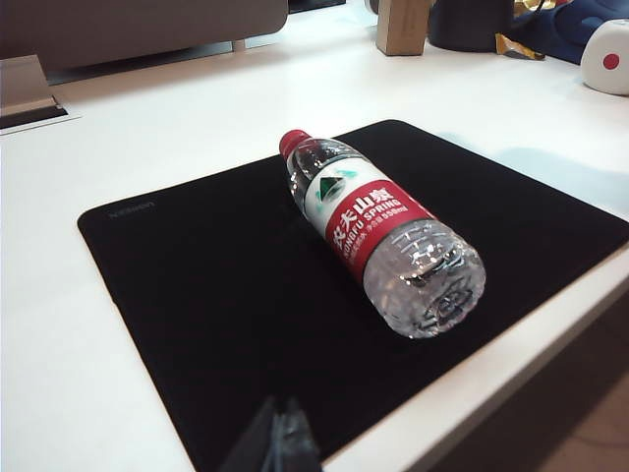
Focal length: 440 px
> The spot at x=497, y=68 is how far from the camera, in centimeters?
Close to 70.7 cm.
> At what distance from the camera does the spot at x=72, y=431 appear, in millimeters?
The camera is 221 mm from the spot at x=72, y=431.
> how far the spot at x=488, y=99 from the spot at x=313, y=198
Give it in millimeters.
Best guess: 394 mm.
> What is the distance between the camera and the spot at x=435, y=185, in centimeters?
That's 40.7 cm.
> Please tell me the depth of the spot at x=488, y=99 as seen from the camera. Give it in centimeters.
Somewhere near 59.4 cm.
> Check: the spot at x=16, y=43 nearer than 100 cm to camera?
yes
